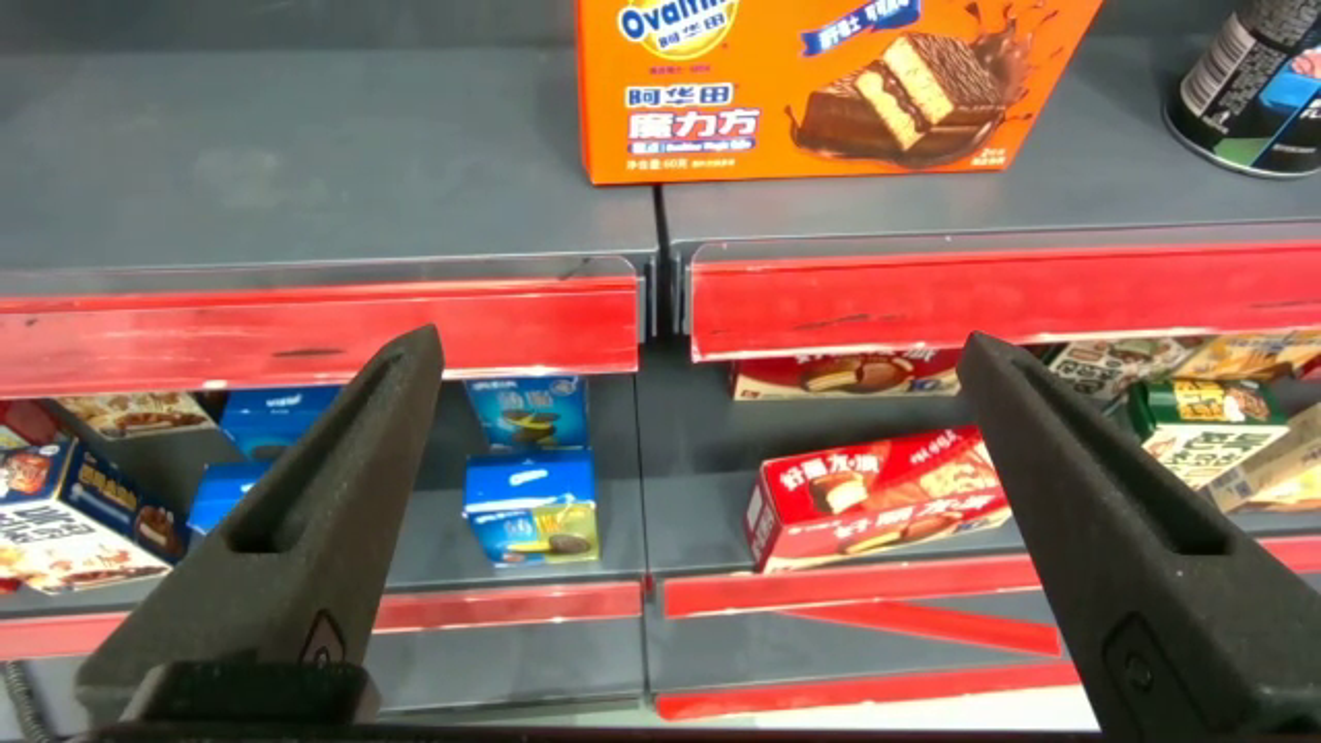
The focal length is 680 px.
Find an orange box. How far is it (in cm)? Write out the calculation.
Location: (739, 89)
Edge pixels: (581, 91), (1049, 91)
Size in pixels = 1049 - 581 = 468 px
Actual size: about 17.7 cm
Depth = focal length * actual size / size in pixels = 680 * 17.7 / 468 = 25.7 cm
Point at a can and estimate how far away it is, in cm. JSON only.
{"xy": [1245, 102], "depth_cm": 26.7}
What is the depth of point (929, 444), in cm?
55.0
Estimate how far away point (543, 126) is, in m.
0.31
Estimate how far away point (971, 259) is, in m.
0.26
